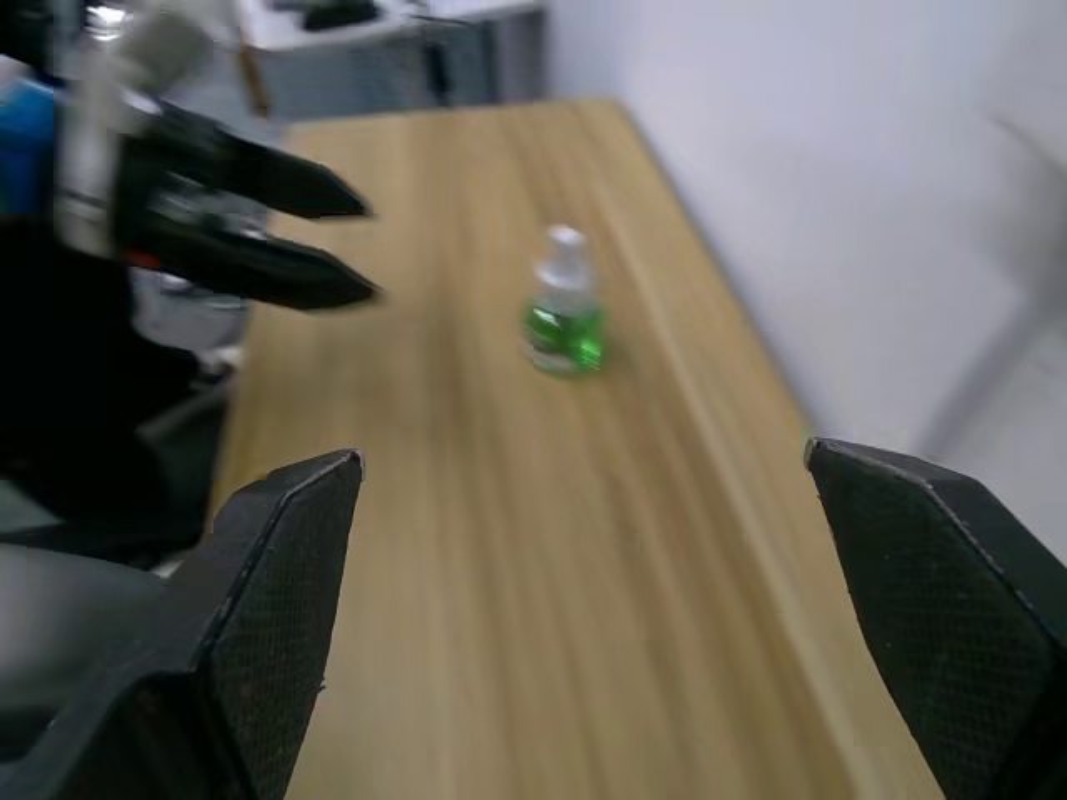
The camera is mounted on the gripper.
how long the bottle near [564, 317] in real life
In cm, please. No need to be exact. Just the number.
7

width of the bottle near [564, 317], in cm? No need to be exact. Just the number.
3

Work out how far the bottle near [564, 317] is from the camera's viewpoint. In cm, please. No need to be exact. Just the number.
33

